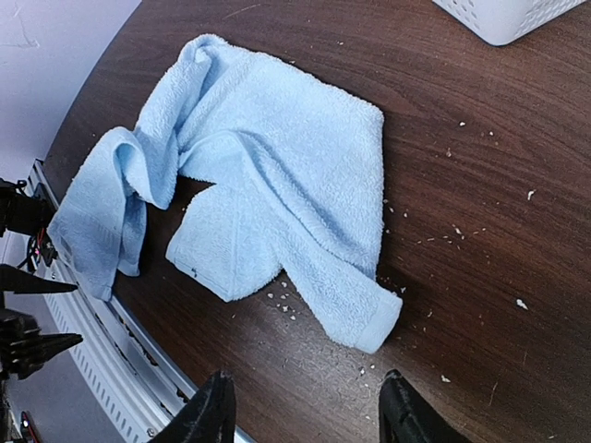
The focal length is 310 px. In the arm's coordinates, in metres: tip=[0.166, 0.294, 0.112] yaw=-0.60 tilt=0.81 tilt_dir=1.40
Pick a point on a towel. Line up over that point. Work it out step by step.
Towel: at (277, 175)
Where the gripper would land: (364, 354)
Error right in the image ≈ -0.047 m
Error up in the image ≈ 0.113 m
Image right, in the arm's axes = (cos(yaw), sin(yaw)) = (cos(-0.60), sin(-0.60)) = (0.825, -0.565)
Image up, in the arm's axes = (-sin(yaw), cos(yaw)) = (0.565, 0.825)
Move = error right × image right + error up × image up = -0.047 × (0.825, -0.565) + 0.113 × (0.565, 0.825) = (0.025, 0.120) m
New position = tip + move = (0.166, 0.294) + (0.025, 0.120) = (0.191, 0.414) m
Distance to move = √(0.025² + 0.120²) = 0.123 m
Lined up before moving (within 0.02 m)? 0.123 ≥ 0.02, so no
